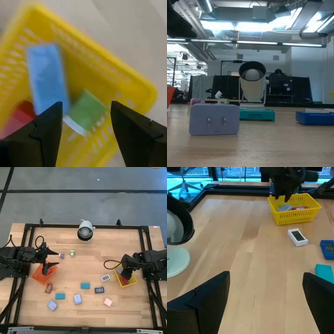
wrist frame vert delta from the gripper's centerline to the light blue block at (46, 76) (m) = up: 0.02
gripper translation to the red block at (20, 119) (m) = left: 0.06, down: 0.02, forward: 0.02
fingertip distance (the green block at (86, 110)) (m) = 0.02
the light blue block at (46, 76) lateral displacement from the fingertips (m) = left: 0.03
